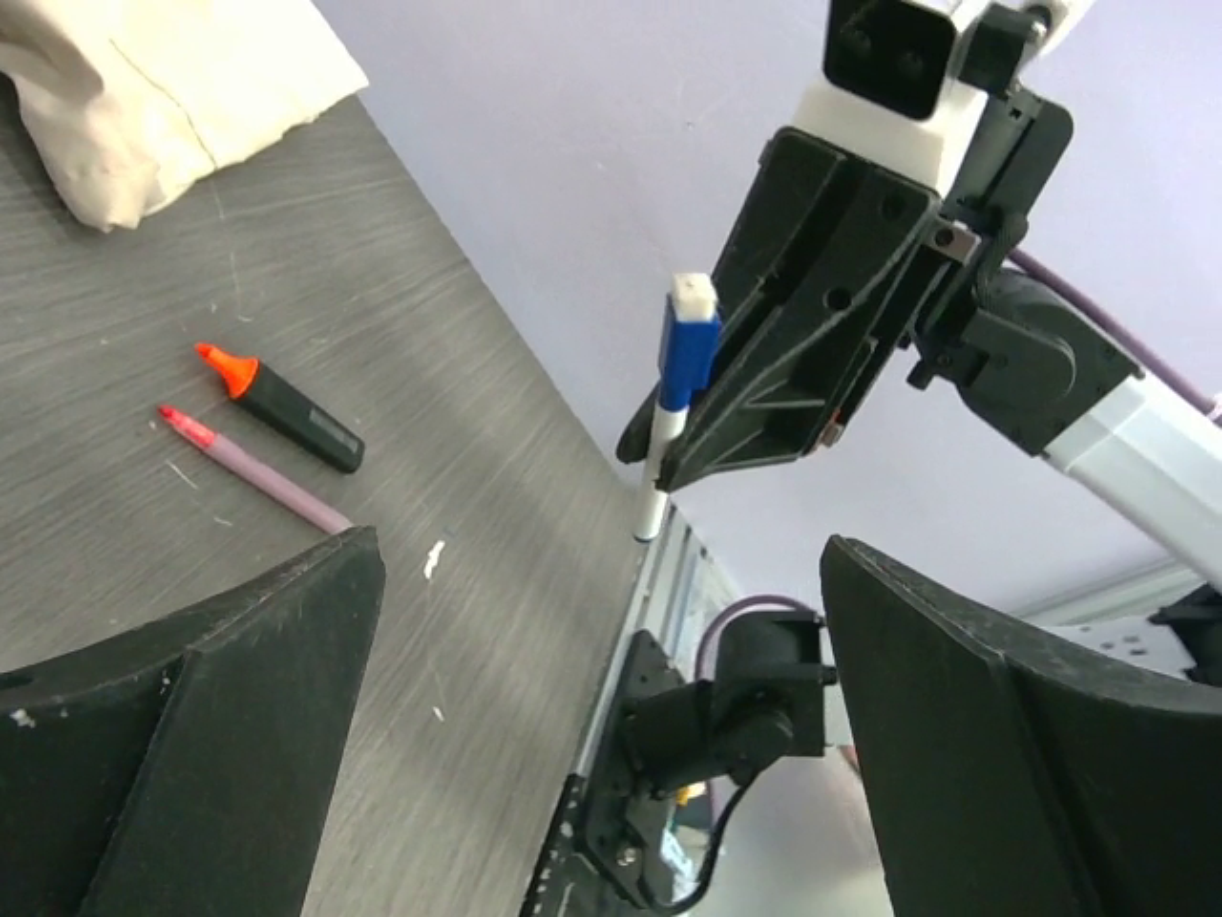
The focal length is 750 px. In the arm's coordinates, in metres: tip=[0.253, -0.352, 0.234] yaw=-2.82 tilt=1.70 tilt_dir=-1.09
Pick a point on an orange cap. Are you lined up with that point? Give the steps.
Orange cap: at (239, 371)
Spot straight below the gripper: (66, 844)
Offset right in the image ≈ -0.042 m (measured parallel to the ground, though from here the point appears right of the landing spot)
Offset up in the image ≈ 0.202 m
Image right, in the arm's axes = (cos(yaw), sin(yaw)) = (cos(-2.82), sin(-2.82)) = (-0.949, -0.316)
Image up, in the arm's axes = (-sin(yaw), cos(yaw)) = (0.316, -0.949)
Move = offset right * image right + offset up * image up = -0.042 * (-0.949, -0.316) + 0.202 * (0.316, -0.949) = (0.104, -0.178) m
New position = tip + move = (0.253, -0.352) + (0.104, -0.178) = (0.357, -0.530) m
Length of the move = sqrt(0.104^2 + (-0.178)^2) = 0.206 m
Lined up (within 0.02 m)? 0.206 >= 0.02, so no
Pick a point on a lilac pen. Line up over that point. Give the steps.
Lilac pen: at (218, 447)
Spot straight below the gripper: (66, 844)
Offset right in the image ≈ -0.030 m (measured parallel to the ground, though from here the point appears right of the landing spot)
Offset up in the image ≈ 0.161 m
Image right, in the arm's axes = (cos(yaw), sin(yaw)) = (cos(-2.82), sin(-2.82)) = (-0.949, -0.316)
Image up, in the arm's axes = (-sin(yaw), cos(yaw)) = (0.316, -0.949)
Move = offset right * image right + offset up * image up = -0.030 * (-0.949, -0.316) + 0.161 * (0.316, -0.949) = (0.079, -0.143) m
New position = tip + move = (0.253, -0.352) + (0.079, -0.143) = (0.332, -0.495) m
Length of the move = sqrt(0.079^2 + (-0.143)^2) = 0.163 m
Lined up already (within 0.02 m)? 0.163 >= 0.02, so no
